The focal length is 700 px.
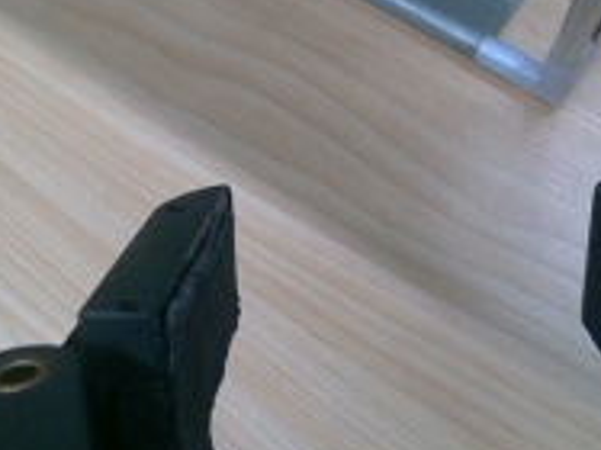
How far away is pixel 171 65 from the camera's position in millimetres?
268

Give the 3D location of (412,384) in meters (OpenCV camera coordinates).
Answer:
(0.036, 0.050, 0.224)

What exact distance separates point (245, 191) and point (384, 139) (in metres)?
0.053

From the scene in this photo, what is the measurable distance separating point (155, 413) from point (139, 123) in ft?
0.665

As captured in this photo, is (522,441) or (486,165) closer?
(522,441)

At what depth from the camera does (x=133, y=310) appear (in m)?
0.073

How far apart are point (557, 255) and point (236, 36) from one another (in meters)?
0.144

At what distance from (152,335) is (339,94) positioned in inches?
7.74

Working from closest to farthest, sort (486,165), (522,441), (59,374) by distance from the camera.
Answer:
(59,374)
(522,441)
(486,165)

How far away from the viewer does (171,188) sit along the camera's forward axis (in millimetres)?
254

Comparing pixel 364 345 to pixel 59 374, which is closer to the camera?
pixel 59 374

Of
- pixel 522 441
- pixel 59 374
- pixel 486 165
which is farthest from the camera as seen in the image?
pixel 486 165

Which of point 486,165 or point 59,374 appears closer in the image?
point 59,374

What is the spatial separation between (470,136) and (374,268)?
0.059 meters

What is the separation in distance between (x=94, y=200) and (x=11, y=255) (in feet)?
0.111

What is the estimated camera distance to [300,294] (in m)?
0.237

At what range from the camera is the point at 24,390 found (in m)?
0.067

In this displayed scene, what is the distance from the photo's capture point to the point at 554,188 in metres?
0.236

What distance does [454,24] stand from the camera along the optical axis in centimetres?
25.1

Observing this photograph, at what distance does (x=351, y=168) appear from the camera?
9.73 inches

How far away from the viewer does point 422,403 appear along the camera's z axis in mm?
221

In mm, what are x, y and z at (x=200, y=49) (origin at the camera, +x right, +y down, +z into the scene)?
(-38, -67, 269)

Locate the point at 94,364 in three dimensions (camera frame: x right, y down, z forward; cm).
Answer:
(-2.0, 1.4, 7.2)
